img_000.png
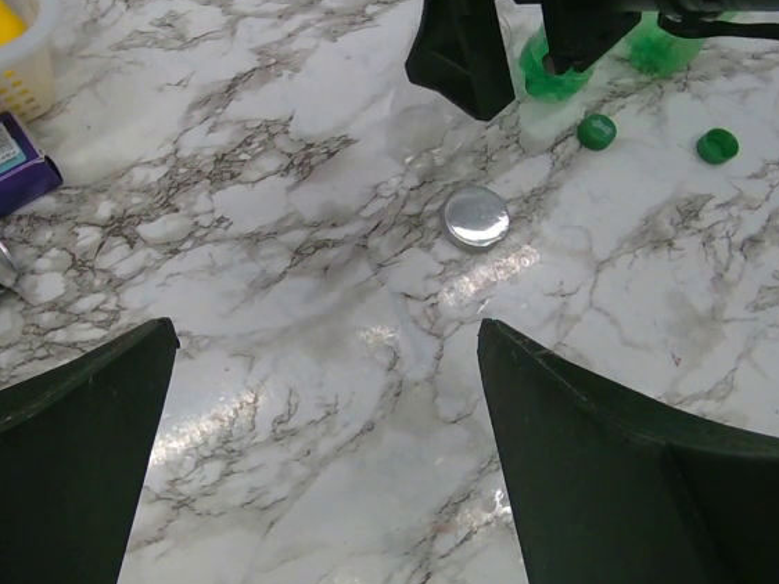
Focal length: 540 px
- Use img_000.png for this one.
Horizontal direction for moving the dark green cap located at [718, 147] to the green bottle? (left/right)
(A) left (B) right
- A
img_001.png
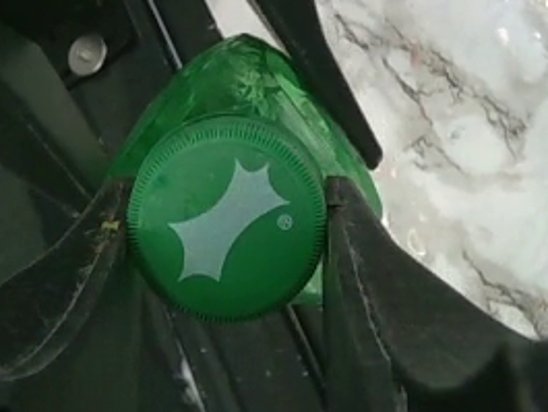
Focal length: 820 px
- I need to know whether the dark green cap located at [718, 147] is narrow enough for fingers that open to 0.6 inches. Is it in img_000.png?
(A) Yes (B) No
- B
